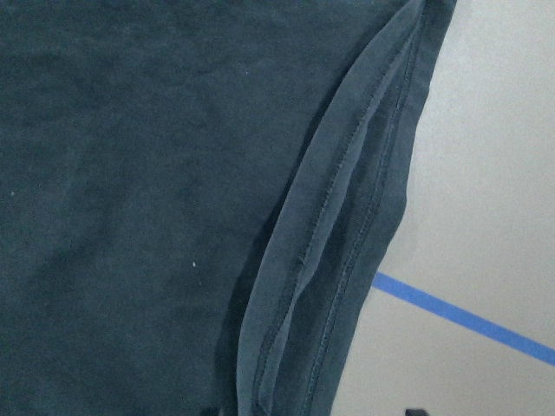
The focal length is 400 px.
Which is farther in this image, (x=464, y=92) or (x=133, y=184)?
(x=464, y=92)

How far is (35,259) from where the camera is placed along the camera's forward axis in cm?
20.9

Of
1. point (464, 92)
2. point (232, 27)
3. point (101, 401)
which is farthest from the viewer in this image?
point (464, 92)

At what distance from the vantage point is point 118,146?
0.224 metres

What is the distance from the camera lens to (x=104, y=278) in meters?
0.215

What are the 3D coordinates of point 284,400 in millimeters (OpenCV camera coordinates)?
(3, 108, 223)

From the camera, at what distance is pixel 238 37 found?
0.805 feet

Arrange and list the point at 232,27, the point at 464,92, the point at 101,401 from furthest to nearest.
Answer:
the point at 464,92, the point at 232,27, the point at 101,401

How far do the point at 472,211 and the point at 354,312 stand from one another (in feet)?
0.348

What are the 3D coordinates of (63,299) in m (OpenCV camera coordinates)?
(-0.113, 0.049, 0.210)

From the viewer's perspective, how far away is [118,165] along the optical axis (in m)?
0.223

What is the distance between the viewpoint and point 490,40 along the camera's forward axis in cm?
28.4

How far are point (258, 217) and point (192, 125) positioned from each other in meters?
0.066

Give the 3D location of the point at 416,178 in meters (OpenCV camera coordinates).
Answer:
(0.089, -0.019, 0.260)

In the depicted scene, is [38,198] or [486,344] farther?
[486,344]

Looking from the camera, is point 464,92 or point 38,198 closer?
point 38,198

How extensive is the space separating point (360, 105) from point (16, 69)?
0.647ft

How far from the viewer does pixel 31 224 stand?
0.211 metres

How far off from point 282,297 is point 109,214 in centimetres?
10.7

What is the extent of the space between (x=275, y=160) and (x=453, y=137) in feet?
0.407

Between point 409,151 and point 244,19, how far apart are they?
0.433ft

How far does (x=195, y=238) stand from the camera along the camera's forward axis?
0.226 metres

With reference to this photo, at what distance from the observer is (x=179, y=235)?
0.224m
